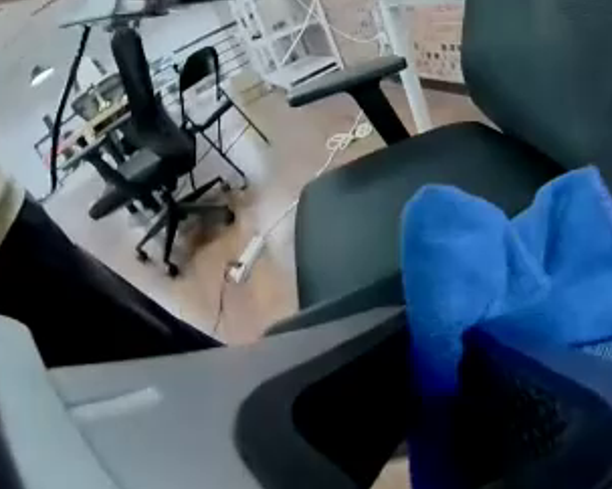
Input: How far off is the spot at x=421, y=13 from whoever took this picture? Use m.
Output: 1.360 metres
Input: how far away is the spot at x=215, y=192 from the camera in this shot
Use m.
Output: 2.063 metres
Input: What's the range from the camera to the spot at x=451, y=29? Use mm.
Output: 1236 millimetres
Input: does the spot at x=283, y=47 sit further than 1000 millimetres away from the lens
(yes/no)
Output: yes
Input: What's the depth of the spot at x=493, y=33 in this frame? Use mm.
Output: 343 millimetres
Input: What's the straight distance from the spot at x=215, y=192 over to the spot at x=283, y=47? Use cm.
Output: 184.7 centimetres
